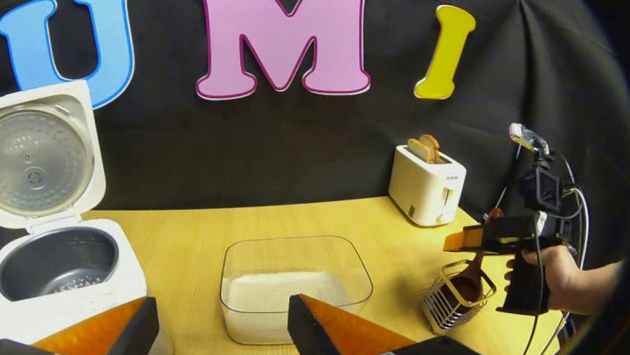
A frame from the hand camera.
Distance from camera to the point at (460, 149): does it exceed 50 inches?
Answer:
No.
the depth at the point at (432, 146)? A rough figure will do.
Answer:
Around 0.63 meters.
